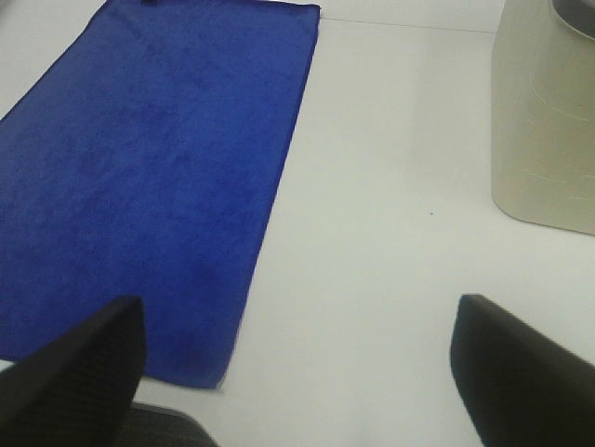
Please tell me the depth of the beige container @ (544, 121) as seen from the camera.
It's 36.9cm away.
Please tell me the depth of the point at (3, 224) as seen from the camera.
It's 43.0cm away.
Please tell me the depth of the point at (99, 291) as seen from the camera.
It's 39.0cm away.
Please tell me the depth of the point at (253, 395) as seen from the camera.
It's 34.1cm away.
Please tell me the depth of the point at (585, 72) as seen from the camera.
It's 32.3cm away.
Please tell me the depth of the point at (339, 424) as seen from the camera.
It's 33.0cm away.
